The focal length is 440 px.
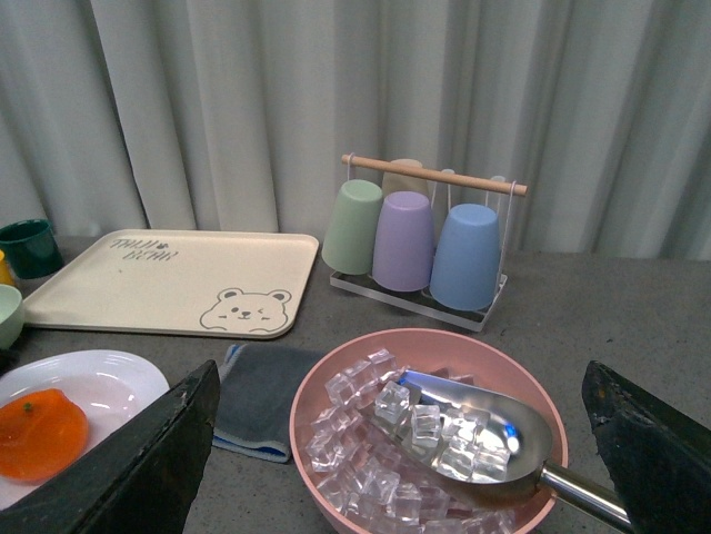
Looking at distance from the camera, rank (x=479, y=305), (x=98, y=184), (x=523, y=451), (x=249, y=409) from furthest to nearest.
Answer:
(x=98, y=184) → (x=479, y=305) → (x=249, y=409) → (x=523, y=451)

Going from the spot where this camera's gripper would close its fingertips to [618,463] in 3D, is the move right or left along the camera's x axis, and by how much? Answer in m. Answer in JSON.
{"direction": "right", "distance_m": 0.045}

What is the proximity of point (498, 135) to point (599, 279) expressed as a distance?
10.71 inches

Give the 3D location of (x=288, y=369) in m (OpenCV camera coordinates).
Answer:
(-0.075, 0.107, 0.487)

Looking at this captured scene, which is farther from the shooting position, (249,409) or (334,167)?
(334,167)

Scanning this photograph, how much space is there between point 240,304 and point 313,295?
0.10 metres

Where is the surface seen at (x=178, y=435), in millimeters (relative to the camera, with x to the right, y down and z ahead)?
(-32, 29, 79)

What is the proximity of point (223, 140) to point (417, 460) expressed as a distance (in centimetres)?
56.7

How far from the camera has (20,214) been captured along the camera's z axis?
785 mm

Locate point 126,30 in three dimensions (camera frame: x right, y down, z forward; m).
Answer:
(-0.317, -0.333, 0.603)

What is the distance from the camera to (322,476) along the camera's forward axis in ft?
1.09

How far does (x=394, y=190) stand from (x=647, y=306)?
1.277ft

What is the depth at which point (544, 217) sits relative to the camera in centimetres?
76.2

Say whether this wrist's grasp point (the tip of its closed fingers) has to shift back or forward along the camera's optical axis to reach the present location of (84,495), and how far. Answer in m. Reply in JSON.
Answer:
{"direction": "back", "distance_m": 0.038}

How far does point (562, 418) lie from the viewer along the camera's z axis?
0.45 metres

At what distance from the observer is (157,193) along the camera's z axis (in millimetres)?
753

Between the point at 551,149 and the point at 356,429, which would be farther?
the point at 551,149

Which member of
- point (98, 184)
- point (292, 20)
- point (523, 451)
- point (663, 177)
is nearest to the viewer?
point (523, 451)

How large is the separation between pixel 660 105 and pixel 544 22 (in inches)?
8.95

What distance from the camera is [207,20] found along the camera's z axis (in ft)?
1.93

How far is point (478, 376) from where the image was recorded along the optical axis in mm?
390

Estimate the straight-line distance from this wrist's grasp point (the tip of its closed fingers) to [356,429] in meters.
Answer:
0.29

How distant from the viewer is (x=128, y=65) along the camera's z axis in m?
0.62

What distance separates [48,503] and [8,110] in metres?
0.86

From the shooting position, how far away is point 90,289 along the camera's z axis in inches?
25.51

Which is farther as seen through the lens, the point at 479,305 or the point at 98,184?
the point at 98,184

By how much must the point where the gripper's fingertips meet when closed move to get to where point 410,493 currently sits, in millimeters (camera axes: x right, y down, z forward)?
(30, 133, 209)
